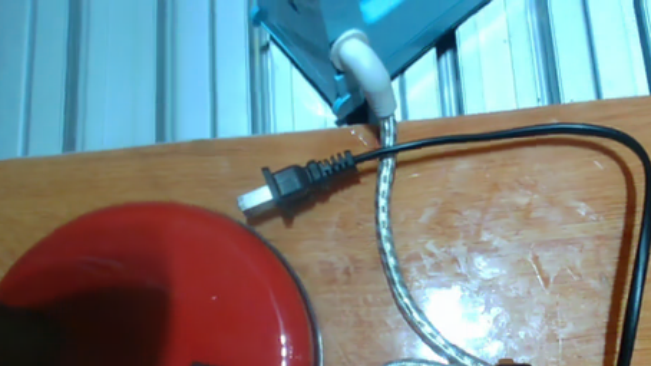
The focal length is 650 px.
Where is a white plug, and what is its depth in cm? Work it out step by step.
Location: (356, 59)
Opposite edges: (340, 38), (395, 105)
Apparent size = √((395 − 340)² + (105 − 38)²) = 87 px
True size ≈ 3.5 cm
Distance from the camera = focal length × true size ÷ apparent size = 650 × 3.5 ÷ 87 = 26.1 cm
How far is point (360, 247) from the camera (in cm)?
28.8
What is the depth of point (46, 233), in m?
0.297
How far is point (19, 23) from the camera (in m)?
0.326
